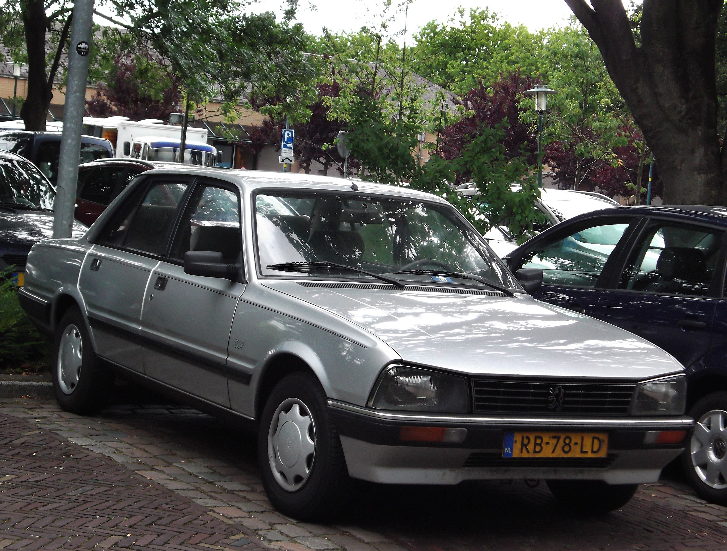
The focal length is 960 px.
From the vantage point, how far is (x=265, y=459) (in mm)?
4625

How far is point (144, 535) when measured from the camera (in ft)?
13.4

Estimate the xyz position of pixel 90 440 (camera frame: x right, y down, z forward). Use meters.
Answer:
(-1.66, 1.00, 5.83)

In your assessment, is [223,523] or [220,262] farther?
[220,262]

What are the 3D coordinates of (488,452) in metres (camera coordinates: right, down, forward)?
(0.54, 0.76, 4.13)

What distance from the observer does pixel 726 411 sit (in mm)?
5617

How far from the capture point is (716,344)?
5.68m

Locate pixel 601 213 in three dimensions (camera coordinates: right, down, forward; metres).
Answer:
(1.71, -0.44, 6.89)

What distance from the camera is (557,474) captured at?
4.32 metres

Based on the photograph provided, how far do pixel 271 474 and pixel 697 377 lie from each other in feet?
8.94

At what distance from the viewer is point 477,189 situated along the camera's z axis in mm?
9547

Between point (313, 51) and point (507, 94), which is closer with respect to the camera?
point (313, 51)

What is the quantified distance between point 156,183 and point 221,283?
1565mm

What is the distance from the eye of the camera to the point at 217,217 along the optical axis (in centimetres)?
564

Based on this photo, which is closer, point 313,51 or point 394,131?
point 394,131

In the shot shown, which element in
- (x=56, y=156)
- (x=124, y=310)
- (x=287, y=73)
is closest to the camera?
(x=124, y=310)

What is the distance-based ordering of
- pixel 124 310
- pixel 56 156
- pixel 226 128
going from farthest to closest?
pixel 226 128 → pixel 56 156 → pixel 124 310

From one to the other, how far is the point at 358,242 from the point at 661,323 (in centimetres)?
206

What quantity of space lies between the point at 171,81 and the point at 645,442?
1996 cm

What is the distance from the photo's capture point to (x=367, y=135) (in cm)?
937

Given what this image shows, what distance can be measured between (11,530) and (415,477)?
1728 mm

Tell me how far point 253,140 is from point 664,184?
44.2m

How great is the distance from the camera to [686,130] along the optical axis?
11000 millimetres
